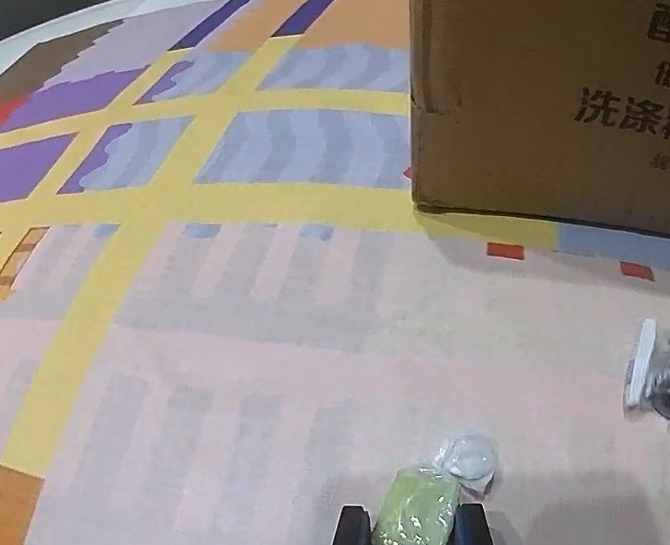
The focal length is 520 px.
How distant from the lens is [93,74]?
37.3 centimetres

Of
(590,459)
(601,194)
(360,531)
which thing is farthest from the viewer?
(601,194)

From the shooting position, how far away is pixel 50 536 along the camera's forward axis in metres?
0.12

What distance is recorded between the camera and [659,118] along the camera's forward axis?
13.8 centimetres

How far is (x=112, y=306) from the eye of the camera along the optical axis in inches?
7.24

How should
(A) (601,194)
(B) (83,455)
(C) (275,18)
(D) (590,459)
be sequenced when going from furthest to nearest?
(C) (275,18), (A) (601,194), (B) (83,455), (D) (590,459)

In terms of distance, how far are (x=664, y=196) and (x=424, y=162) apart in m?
0.09

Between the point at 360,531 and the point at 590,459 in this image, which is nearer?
the point at 360,531

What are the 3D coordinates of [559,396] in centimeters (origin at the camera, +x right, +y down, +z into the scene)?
(6.4, 3.4, 13.6)

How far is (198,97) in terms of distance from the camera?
293 millimetres

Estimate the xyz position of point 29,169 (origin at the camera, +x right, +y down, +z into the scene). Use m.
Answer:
(-0.189, -0.073, 0.278)

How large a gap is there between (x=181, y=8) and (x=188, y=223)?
38.0 cm

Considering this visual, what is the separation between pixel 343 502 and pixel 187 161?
0.18 m

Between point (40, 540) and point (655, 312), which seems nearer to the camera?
point (40, 540)

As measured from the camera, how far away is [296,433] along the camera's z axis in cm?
13.9

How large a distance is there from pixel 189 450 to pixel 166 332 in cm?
4.6

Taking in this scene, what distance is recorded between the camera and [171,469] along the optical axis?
5.35 inches

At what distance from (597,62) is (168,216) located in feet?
0.56

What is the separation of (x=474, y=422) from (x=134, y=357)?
11.2cm

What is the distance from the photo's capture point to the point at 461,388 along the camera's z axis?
0.14 metres

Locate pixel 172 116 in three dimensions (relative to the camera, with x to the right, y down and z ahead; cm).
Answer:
(-9.4, -9.3, 28.2)

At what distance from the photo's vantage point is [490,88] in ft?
0.49
